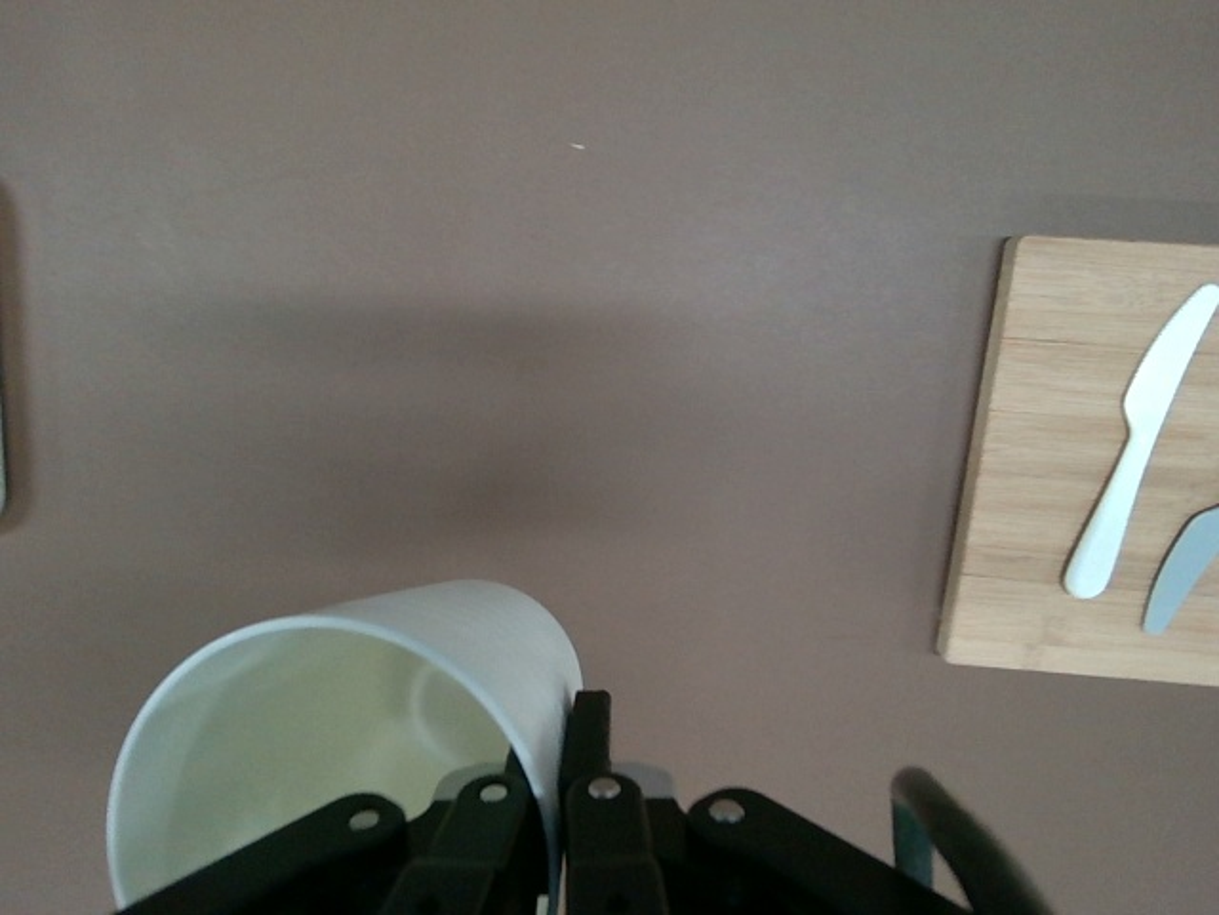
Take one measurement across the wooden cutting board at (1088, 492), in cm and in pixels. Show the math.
Physical size ≈ 24.0 cm
Edge pixels: (1078, 672), (1103, 240)
Size in pixels = √((1103 - 1078)² + (672 - 240)²) = 433 px
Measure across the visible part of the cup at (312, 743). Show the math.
Physical size ≈ 8.0 cm
Edge pixels: (122, 747), (560, 739)
Size in pixels = √((560 - 122)² + (747 - 739)²) = 438 px
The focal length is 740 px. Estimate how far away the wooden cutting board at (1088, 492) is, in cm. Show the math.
Depth = focal length · physical size / size in pixels = 740 · 24.0 / 433 = 41.0 cm
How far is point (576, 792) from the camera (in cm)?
11.8
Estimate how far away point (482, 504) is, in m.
0.429
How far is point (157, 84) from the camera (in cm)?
38.8
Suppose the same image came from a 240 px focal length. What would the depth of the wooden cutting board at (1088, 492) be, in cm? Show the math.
Depth = focal length · physical size / size in pixels = 240 · 24.0 / 433 = 13.3 cm
